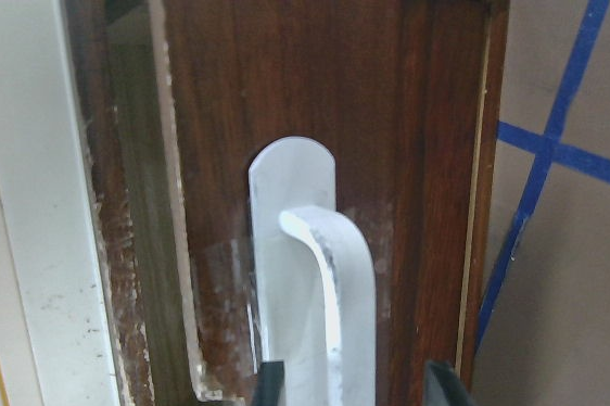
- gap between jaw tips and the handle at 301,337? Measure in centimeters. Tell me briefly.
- Distance from the fingertips to the handle at 301,337: 4.0 centimetres.
